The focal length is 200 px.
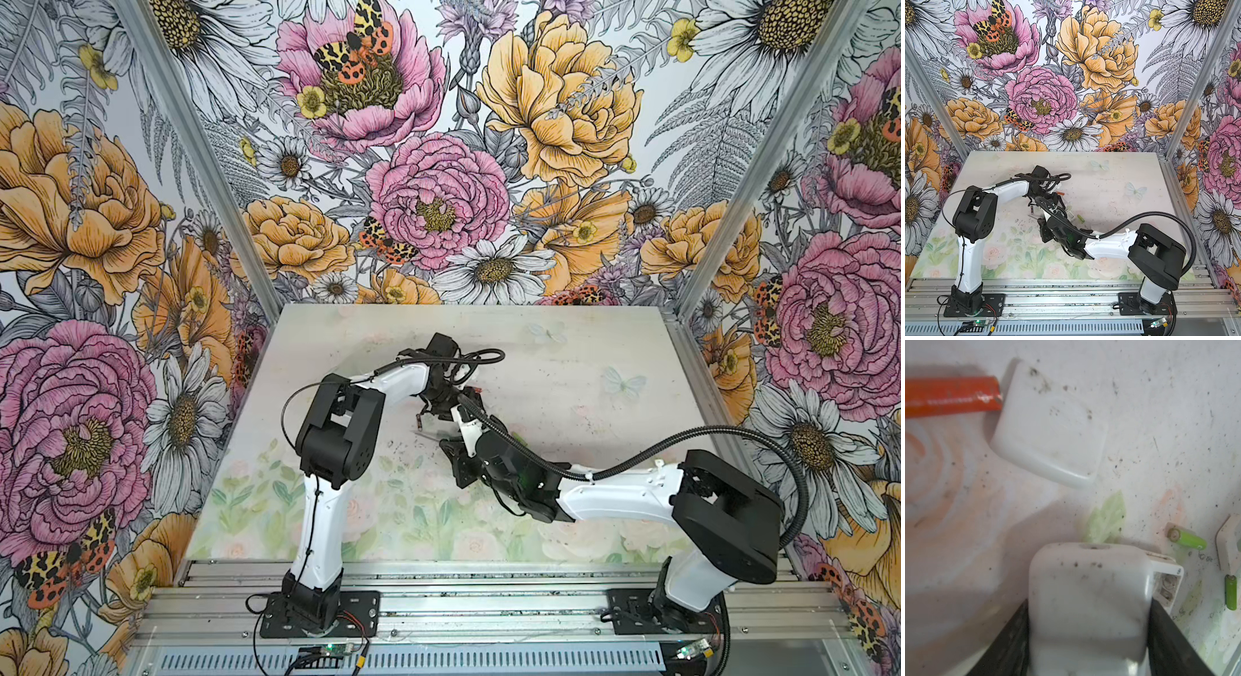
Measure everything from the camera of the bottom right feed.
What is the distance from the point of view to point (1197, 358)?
12.7 centimetres

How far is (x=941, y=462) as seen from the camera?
0.243ft

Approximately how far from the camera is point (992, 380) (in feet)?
0.22

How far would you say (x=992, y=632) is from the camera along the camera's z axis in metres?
0.10

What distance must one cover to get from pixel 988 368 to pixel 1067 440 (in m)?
0.04

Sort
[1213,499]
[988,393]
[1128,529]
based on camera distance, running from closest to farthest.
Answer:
[988,393] → [1128,529] → [1213,499]

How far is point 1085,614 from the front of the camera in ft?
0.27

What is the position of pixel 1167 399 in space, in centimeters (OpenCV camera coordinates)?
(6.1, -6.5, 12.0)

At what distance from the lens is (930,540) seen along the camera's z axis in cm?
7.7

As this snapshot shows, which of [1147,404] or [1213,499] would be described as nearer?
[1147,404]

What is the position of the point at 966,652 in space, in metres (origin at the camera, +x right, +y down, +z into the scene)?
(-0.045, 0.058, 0.091)

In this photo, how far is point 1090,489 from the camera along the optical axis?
0.344ft

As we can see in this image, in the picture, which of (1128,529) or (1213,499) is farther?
(1213,499)

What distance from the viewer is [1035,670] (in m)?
0.08

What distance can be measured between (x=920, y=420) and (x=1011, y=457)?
1.16 inches

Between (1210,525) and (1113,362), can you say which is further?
(1210,525)

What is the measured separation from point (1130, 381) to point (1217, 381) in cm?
9.5

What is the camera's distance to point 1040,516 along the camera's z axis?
9.5 centimetres

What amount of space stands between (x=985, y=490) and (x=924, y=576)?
36 millimetres

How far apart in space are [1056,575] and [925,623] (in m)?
0.05

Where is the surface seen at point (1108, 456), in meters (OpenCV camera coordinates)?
(0.020, -0.027, 0.106)

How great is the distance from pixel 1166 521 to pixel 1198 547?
40 millimetres

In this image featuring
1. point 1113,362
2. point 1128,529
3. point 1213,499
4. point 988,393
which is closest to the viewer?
point 988,393
